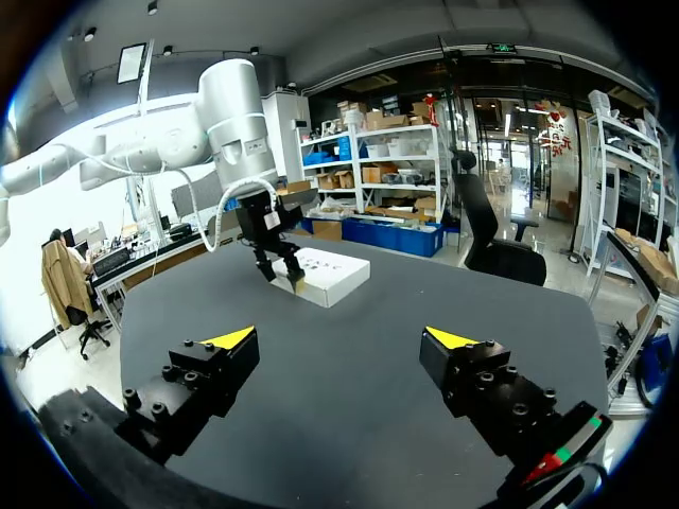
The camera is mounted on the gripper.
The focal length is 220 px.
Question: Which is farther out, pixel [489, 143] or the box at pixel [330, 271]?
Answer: Pixel [489, 143].

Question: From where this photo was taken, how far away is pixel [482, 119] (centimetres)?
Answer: 333.8 centimetres.

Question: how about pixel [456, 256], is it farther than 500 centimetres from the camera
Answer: Nope.

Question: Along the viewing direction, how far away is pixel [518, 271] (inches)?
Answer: 38.4 inches.

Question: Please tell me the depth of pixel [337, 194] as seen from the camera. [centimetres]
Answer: 369.6 centimetres.

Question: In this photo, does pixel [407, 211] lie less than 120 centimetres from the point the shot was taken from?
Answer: Nope.

